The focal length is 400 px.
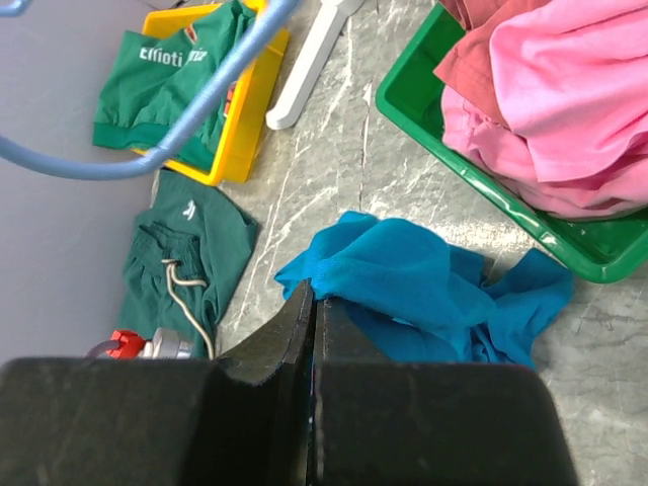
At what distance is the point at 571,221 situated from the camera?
29.8cm

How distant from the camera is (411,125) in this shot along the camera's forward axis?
0.336 meters

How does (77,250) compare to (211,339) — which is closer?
(211,339)

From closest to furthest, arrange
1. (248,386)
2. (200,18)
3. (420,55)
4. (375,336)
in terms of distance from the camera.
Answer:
(248,386) → (375,336) → (420,55) → (200,18)

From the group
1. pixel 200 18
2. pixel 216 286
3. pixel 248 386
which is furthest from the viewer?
pixel 200 18

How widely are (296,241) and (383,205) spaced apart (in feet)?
0.428

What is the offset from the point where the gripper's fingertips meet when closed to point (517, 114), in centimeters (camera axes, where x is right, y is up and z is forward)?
(12.7, 10.1, 10.9)

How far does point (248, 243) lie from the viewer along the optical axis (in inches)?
21.31

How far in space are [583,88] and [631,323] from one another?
0.540 feet

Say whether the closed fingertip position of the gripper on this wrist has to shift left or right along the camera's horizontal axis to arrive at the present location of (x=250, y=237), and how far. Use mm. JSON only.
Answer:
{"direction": "left", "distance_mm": 105}

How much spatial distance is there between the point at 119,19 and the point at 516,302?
87.1 centimetres

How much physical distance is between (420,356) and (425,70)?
0.953 ft

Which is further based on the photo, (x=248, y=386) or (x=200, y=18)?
(x=200, y=18)

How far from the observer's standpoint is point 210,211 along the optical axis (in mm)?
607

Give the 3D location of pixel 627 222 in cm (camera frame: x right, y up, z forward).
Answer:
(20.9, 1.3, 27.8)

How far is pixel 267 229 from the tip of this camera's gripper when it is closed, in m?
0.394

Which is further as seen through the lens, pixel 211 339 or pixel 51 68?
pixel 51 68

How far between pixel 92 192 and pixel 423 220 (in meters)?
0.648

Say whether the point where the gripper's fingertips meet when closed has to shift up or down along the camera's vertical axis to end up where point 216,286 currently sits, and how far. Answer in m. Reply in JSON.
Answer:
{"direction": "down", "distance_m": 0.045}

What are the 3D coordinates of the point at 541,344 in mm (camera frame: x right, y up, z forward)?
(164, -81, 309)

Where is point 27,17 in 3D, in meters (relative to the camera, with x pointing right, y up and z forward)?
(-0.510, 0.374, 0.661)

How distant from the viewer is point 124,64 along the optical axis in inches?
27.27

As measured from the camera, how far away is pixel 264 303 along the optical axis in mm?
521

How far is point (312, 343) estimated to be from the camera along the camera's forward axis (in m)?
0.098

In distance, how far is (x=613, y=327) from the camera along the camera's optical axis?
28.1 centimetres

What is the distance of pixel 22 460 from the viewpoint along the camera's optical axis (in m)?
0.029

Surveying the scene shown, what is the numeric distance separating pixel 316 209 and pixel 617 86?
31.5 cm
